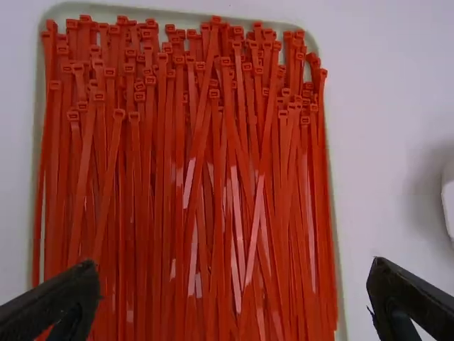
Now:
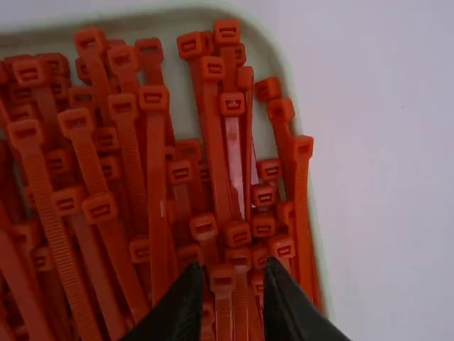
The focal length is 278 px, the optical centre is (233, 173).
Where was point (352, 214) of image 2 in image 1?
[339, 117]
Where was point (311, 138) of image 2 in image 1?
[327, 71]
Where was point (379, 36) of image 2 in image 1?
[353, 52]
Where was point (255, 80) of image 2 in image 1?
[306, 53]
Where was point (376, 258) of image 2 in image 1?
[349, 139]
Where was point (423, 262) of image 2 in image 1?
[371, 147]
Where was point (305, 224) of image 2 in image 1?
[322, 104]
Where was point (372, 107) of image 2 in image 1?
[349, 76]
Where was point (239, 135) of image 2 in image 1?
[300, 68]
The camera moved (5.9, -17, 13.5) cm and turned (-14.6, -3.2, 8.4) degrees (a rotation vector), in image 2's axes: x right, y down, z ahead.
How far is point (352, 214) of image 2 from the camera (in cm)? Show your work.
Same point in image 1: (339, 117)
Lens distortion: small
Corrected for the turn = (339, 117) rotated by (14.6, 3.2, -8.4) degrees = (353, 16)
Disparity in y = 16 − 214 = -198 px
Pixels from centre = 16 − 173 = -157 px
Depth = (focal length × move down − pixels from centre × move ahead) ÷ disparity = (278 × (-17) − (-157) × 13.5) ÷ (-198) = (-4726 − (-2119.5)) ÷ (-198) = -2606.5 ÷ (-198) = 13.2 cm
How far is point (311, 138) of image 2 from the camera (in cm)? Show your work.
Same point in image 1: (327, 71)
Lens distortion: small
Corrected for the turn = (327, 71) rotated by (14.6, 3.2, -8.4) degrees = (336, -40)
Disparity in y = -40 − 138 = -178 px
Pixels from centre = -40 − 173 = -213 px
Depth = (focal length × move down − pixels from centre × move ahead) ÷ disparity = (278 × (-17) − (-213) × 13.5) ÷ (-178) = (-4726 − (-2875.5)) ÷ (-178) = -1850.5 ÷ (-178) = 10.4 cm
